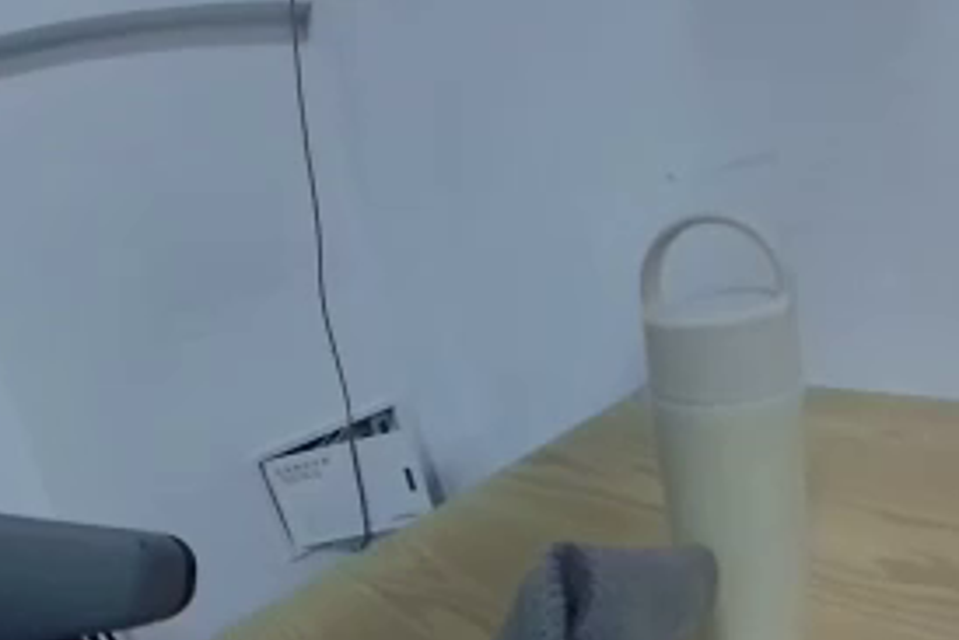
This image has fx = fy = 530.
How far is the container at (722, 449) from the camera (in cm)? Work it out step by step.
Real span ≈ 5.4 cm
Edge pixels: (660, 455), (803, 447)
Span in pixels = √((803 - 660)² + (455 - 447)²) = 143 px
Depth = focal length × real span / span in pixels = 530 × 5.4 / 143 = 20.0 cm
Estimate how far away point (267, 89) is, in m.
0.815
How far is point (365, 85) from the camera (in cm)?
91.5
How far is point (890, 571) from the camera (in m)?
0.269
